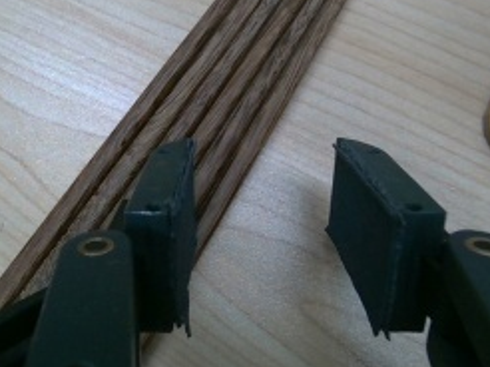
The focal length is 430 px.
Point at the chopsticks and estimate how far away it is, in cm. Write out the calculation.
Position in the image: (244, 64)
Edges: (145, 90), (247, 170)
Size in pixels = √((247 − 145)² + (170 − 90)²) = 130 px
Physical size ≈ 3.8 cm
Distance from the camera = focal length × physical size ÷ size in pixels = 430 × 3.8 ÷ 130 = 12.6 cm
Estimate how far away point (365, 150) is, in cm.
9.0
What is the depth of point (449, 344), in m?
0.064
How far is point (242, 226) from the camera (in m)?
0.116
